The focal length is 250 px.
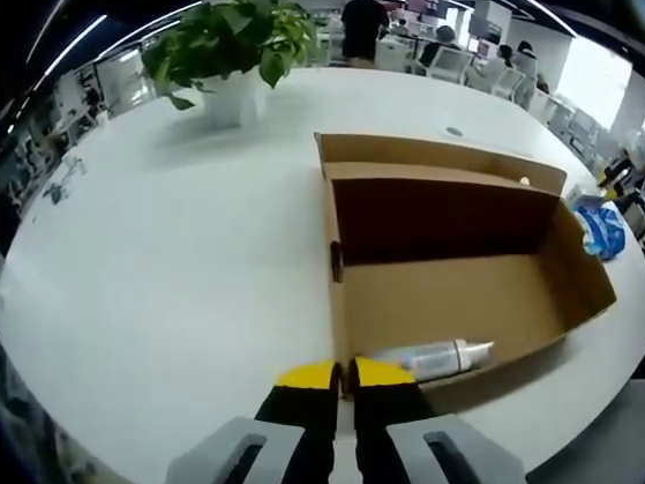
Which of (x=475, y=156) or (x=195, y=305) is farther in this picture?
(x=475, y=156)

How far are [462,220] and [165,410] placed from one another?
341 millimetres

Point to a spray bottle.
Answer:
(435, 356)

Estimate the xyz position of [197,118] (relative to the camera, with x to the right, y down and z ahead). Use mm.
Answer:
(-335, -325, 523)

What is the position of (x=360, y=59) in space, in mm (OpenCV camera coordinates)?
(353, -1980, 2076)

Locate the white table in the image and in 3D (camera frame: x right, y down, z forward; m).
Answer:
[174, 267], at (-0.174, 0.028, 0.248)

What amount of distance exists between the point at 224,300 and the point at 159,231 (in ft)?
0.53

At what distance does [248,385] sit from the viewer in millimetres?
173

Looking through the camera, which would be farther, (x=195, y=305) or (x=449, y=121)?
(x=449, y=121)

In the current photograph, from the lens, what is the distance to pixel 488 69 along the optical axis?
1855 millimetres

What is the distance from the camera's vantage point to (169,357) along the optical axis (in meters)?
0.18

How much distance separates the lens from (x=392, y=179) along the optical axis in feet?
0.59

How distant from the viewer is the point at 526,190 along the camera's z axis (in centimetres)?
18.8

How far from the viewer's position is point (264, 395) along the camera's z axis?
16.8cm

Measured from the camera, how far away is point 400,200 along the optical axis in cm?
19.4

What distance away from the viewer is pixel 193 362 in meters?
0.18

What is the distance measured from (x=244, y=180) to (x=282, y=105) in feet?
0.99

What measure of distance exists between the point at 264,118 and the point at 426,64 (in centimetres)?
240.7
